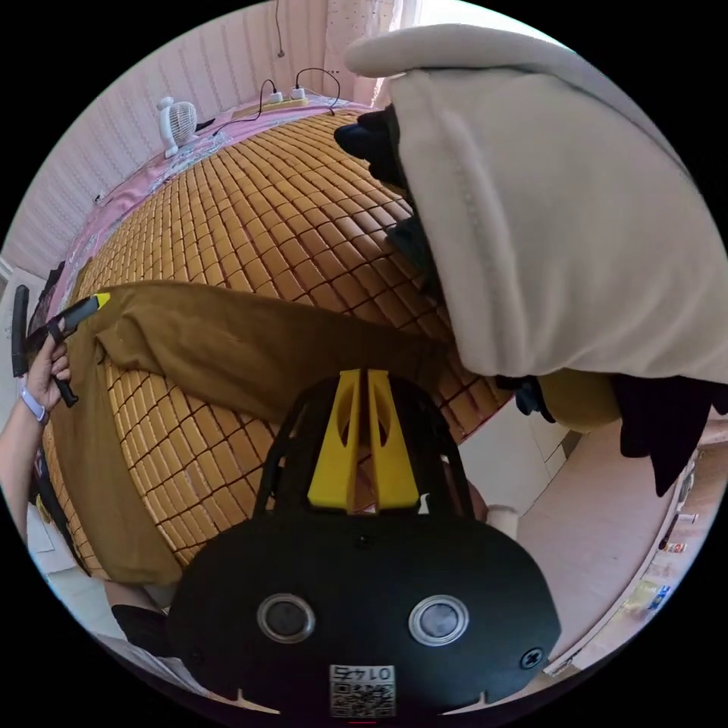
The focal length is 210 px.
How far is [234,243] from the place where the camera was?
21.6 centimetres

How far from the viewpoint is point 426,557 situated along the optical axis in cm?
3.8

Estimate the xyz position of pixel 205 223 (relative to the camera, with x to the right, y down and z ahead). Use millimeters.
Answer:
(-252, -232, 228)

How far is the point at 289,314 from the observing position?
0.19 m

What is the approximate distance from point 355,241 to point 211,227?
0.23m

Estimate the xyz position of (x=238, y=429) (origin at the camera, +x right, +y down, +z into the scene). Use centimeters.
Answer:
(-11.7, 5.3, 17.1)

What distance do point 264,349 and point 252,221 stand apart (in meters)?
0.20

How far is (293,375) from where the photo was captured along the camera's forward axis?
0.18m

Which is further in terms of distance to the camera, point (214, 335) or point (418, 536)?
point (214, 335)

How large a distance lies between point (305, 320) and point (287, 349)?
31 mm

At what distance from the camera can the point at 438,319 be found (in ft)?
0.65

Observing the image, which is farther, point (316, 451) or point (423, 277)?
point (423, 277)

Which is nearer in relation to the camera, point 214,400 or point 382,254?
point 214,400

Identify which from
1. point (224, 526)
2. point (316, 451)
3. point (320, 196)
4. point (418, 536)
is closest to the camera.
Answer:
point (418, 536)

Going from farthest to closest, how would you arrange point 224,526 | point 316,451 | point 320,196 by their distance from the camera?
point 320,196 > point 224,526 > point 316,451

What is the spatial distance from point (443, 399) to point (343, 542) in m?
0.16

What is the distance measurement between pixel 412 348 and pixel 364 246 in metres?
0.13

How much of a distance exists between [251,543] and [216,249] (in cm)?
31.9

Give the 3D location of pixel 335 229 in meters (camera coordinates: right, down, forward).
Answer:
(-0.036, -0.171, 0.222)

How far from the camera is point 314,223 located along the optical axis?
8.81 inches

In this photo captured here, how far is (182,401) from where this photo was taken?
0.17m

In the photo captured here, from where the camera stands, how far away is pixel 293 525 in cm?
4.6

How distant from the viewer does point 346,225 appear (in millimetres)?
225
